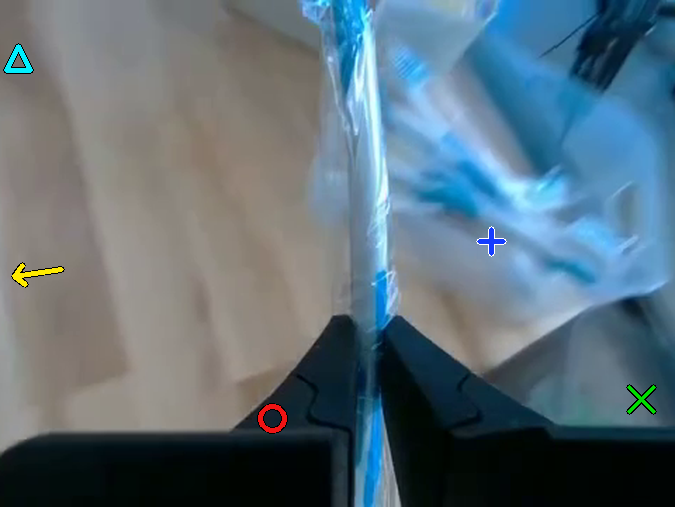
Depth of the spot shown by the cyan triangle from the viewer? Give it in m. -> I'd say 0.260m.
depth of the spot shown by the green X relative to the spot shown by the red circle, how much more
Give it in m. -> Estimated 0.180m.
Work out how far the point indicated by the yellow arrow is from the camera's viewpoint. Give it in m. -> Its depth is about 0.210m.
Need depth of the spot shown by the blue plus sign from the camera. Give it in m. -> I'd estimate 0.286m.
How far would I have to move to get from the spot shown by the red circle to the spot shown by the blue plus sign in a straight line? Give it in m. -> Close to 0.250m.
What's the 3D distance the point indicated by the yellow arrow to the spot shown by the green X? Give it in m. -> About 0.319m apart.
